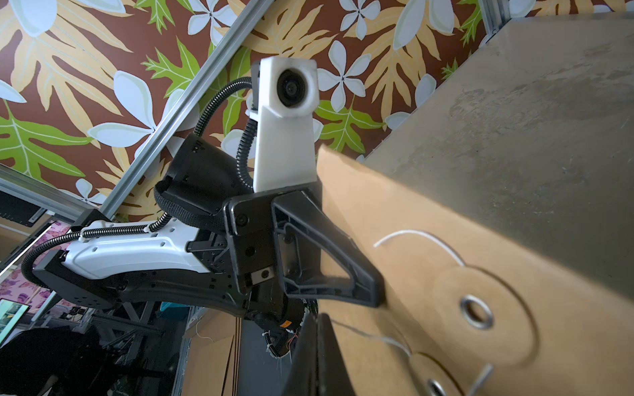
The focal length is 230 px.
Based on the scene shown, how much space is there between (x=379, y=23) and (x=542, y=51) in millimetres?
324

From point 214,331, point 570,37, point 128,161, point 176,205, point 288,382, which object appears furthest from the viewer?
point 214,331

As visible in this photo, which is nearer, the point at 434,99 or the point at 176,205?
the point at 176,205

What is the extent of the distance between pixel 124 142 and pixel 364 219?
0.63 meters

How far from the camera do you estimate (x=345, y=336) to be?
5.43 inches

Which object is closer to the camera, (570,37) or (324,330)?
(324,330)

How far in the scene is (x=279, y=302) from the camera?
1.403 feet

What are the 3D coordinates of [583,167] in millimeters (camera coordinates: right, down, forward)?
(364, -39, 311)

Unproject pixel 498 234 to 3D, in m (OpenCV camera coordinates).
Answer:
(0.044, 0.008, 0.055)

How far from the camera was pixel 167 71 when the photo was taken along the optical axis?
466mm

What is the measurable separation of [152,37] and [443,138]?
619 mm

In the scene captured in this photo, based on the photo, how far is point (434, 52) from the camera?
1.947 feet

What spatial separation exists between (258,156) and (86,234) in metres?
0.29

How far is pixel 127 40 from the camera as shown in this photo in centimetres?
42.6

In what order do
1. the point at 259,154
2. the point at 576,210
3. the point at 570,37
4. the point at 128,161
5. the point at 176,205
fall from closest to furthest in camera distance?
the point at 259,154 → the point at 176,205 → the point at 576,210 → the point at 570,37 → the point at 128,161

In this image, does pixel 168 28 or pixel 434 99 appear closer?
pixel 168 28

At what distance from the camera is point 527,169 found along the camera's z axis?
1.168ft

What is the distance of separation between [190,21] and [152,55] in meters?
0.10

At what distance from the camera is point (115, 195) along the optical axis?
0.54m

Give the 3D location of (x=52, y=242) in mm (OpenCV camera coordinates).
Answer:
(-333, 52, 282)

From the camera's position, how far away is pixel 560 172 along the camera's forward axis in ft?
1.06

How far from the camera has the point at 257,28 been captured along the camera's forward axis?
1.544ft

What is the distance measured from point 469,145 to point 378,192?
1.516 ft
